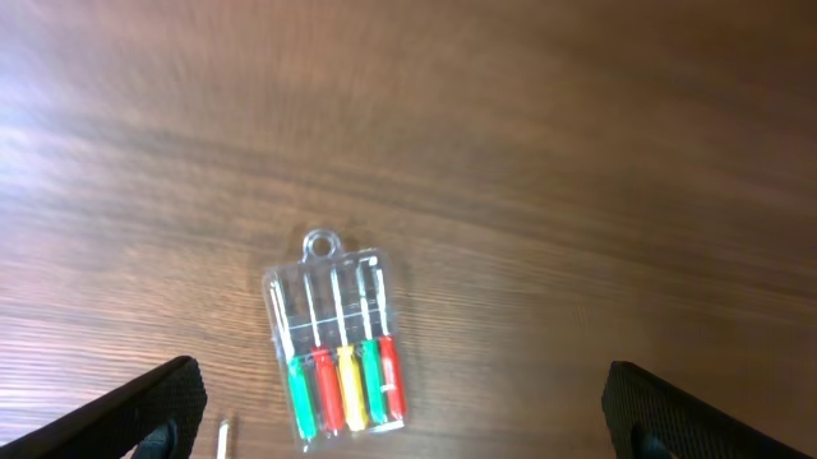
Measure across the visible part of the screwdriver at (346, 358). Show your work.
Real size ≈ 10.6 cm
Edges: (333, 269), (358, 430)
Size in pixels = sqrt((358 - 333)^2 + (430 - 269)^2) = 163 px
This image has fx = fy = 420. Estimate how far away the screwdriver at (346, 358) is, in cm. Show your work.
Depth = focal length * real size / size in pixels = 420 * 10.6 / 163 = 27.3 cm
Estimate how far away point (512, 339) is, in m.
0.284
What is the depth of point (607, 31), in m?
0.272
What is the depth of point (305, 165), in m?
0.242
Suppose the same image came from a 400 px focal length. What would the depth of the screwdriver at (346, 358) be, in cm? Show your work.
Depth = focal length * real size / size in pixels = 400 * 10.6 / 163 = 26.0 cm
